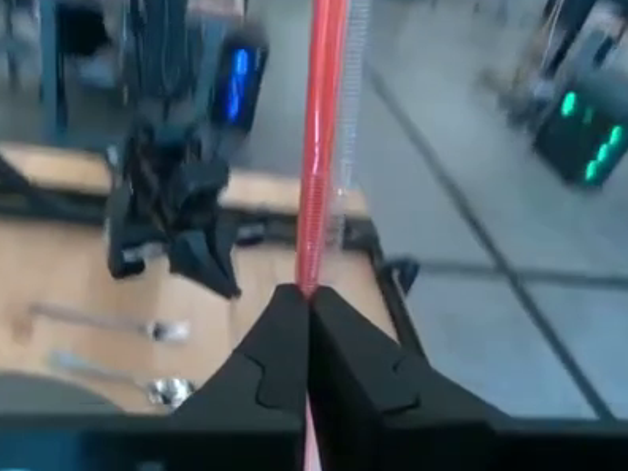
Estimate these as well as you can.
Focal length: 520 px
Need depth of the spot at pixel <379, 134> from the camera.
a) 11.2 ft
b) 21.5 ft
Answer: a) 11.2 ft
checking depth order, the spot at pixel <509, 284> or the thin red straw at pixel <329, 91> nearer the camera?
a) the thin red straw at pixel <329, 91>
b) the spot at pixel <509, 284>
Answer: a) the thin red straw at pixel <329, 91>
is the spot at pixel <500, 343> behind the spot at pixel <582, 103> depth-wise
a) Yes
b) No
Answer: b) No
Which is at a greater distance from the camera, the spot at pixel <436, 59> or the spot at pixel <581, 403>?
a) the spot at pixel <436, 59>
b) the spot at pixel <581, 403>
Answer: a) the spot at pixel <436, 59>
Depth to the spot at pixel <411, 367>, please.
Answer: 0.2 ft
Estimate the distance that separates the thin red straw at pixel <329, 91> and the spot at pixel <582, 103>.
a) 12.9 ft
b) 9.0 ft
Answer: a) 12.9 ft
